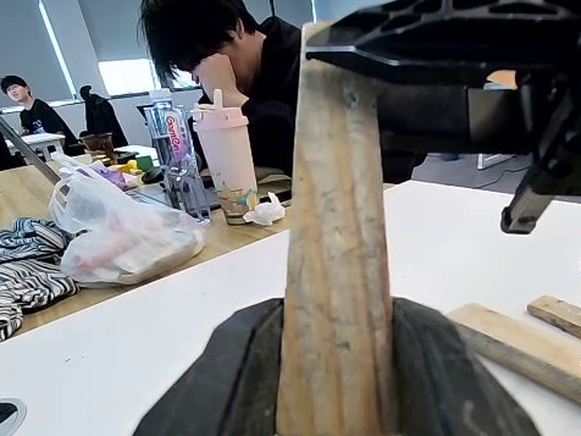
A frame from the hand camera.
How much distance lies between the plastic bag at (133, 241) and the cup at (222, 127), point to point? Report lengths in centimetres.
25.3 cm
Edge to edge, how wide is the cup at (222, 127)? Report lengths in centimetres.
7.9 cm
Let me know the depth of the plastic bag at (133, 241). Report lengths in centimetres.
48.1 cm
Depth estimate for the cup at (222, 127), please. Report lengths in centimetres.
61.5 cm
